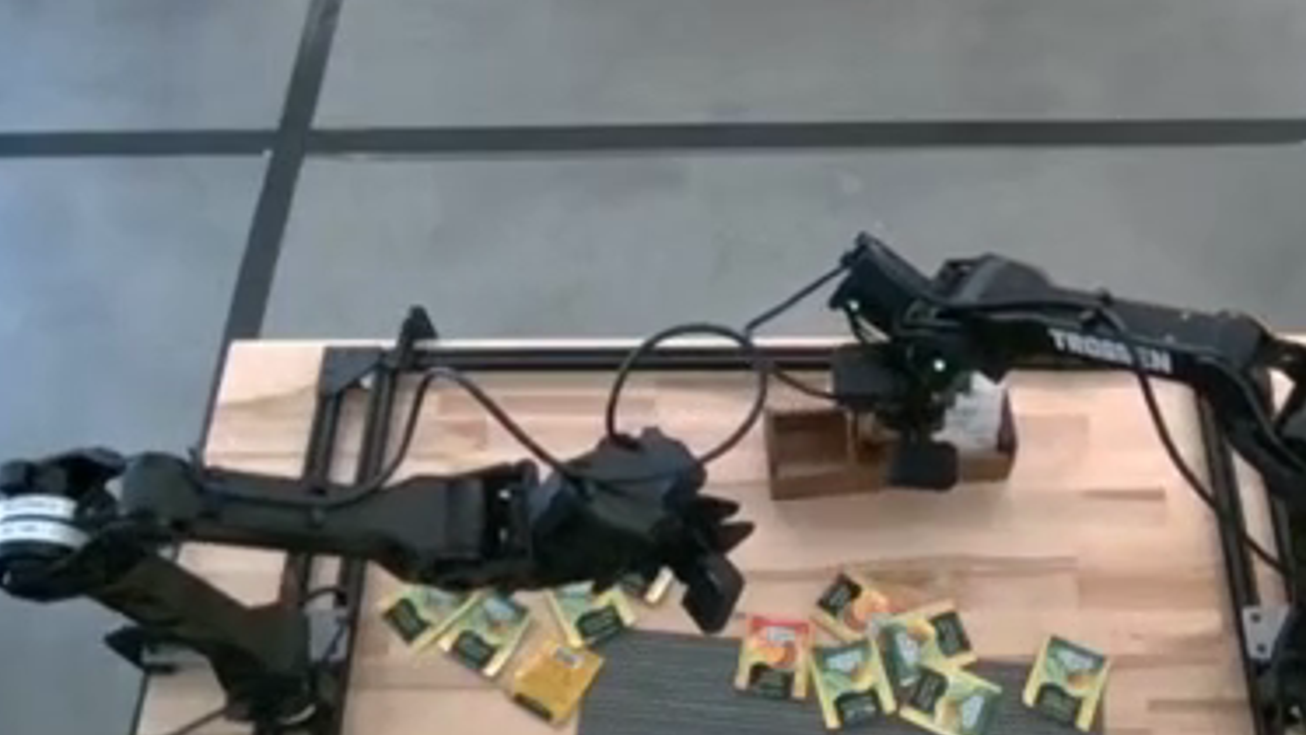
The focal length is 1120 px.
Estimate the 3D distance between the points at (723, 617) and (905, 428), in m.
0.281
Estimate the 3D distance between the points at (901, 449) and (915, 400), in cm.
4.5
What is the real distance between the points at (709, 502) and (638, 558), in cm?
10.1
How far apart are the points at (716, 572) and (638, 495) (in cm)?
9.8
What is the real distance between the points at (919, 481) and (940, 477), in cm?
1.9
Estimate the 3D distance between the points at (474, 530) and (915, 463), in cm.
40.6
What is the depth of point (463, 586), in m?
0.757
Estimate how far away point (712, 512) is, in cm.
91.7
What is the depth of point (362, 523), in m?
0.720
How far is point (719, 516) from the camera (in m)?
0.924
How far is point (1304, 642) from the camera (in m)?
0.900
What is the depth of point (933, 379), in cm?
93.0
